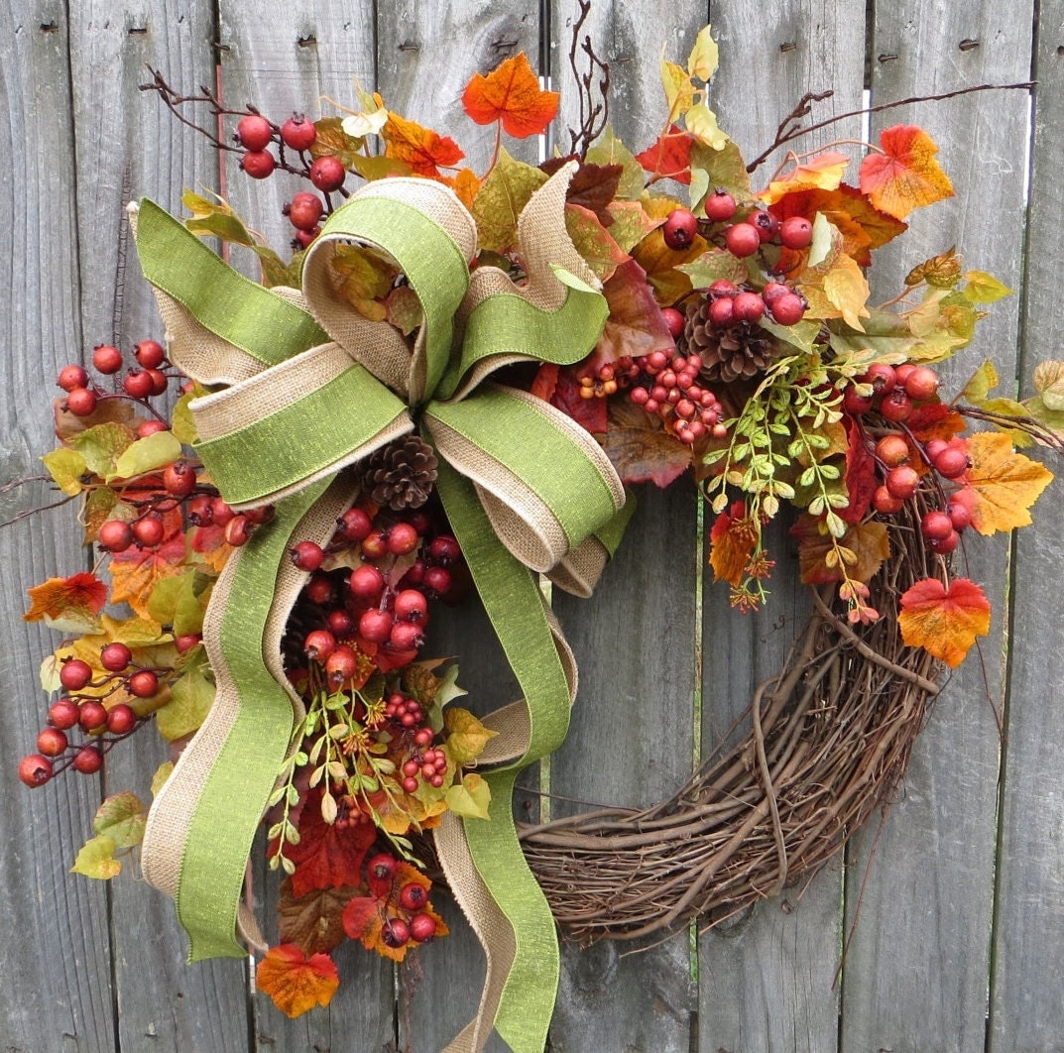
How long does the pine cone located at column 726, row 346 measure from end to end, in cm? 5.1 cm
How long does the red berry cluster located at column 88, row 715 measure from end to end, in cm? 10.1 cm
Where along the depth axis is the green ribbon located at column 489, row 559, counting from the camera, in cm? 79.8 cm
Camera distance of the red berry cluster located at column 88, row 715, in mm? 810 mm
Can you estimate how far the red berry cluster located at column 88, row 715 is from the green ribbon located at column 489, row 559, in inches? 10.1 in
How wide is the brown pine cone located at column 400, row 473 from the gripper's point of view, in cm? 4.4 cm
